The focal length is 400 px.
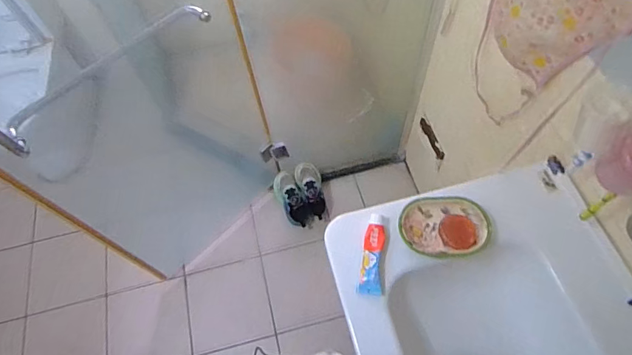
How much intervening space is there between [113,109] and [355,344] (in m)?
1.77

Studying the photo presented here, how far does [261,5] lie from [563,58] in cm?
124.9

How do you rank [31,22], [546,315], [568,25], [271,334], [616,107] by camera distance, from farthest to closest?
[31,22] → [271,334] → [546,315] → [568,25] → [616,107]

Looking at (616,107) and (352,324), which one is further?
(352,324)

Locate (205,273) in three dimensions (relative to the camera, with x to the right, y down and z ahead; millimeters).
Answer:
(-442, 384, 1616)

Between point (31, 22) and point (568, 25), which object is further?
point (31, 22)

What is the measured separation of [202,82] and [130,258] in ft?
2.93

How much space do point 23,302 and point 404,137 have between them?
1.74 m

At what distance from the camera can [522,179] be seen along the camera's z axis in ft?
2.55

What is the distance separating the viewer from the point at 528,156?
85.3 centimetres

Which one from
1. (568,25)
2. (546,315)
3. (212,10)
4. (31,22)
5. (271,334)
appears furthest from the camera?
(212,10)

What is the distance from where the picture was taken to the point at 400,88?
167.6 cm

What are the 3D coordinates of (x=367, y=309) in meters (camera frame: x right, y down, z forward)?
(0.087, 0.222, 0.681)

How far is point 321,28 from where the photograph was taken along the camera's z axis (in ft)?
5.47

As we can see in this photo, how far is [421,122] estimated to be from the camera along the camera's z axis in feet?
4.77

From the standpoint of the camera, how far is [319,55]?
1706 millimetres

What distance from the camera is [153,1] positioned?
185.7 centimetres

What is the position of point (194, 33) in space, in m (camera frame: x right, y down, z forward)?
(-0.591, -0.701, 1.966)

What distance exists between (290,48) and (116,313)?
1.29m

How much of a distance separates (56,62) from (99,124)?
32.6 centimetres

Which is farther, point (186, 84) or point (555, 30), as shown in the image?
point (186, 84)

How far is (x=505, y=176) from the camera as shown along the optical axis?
0.79m

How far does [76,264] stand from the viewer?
1720 mm
